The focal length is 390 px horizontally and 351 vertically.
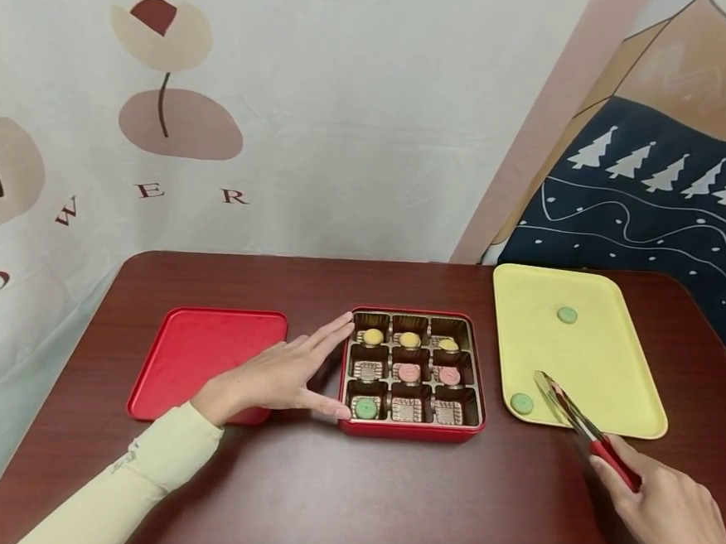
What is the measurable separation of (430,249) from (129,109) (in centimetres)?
48.6

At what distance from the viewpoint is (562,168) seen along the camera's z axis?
0.567m

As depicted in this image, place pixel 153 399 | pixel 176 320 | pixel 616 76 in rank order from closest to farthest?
pixel 616 76 < pixel 153 399 < pixel 176 320

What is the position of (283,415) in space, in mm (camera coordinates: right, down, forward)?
(-105, 212, 523)

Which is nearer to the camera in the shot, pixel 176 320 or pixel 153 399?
pixel 153 399

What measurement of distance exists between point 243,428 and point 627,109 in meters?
0.671

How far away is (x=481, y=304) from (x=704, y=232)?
0.379 metres

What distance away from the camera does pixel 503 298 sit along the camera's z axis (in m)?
0.667

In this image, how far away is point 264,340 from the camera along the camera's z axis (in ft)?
1.907

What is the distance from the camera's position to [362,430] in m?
0.489

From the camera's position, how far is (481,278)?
0.700 meters

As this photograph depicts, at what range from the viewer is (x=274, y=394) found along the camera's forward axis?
43.4 centimetres

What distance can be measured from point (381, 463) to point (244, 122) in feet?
1.632

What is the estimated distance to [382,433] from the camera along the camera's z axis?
19.13 inches

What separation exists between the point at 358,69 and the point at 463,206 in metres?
0.272

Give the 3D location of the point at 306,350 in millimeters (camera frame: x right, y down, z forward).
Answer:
(-70, 109, 489)

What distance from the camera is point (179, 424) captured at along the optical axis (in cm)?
38.4

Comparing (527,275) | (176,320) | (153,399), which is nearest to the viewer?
(153,399)

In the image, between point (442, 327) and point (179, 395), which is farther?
point (442, 327)

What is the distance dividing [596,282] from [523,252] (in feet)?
0.443

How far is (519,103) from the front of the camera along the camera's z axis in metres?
0.454

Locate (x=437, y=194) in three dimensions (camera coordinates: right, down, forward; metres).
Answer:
(0.110, -0.128, 0.574)

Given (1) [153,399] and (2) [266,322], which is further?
(2) [266,322]
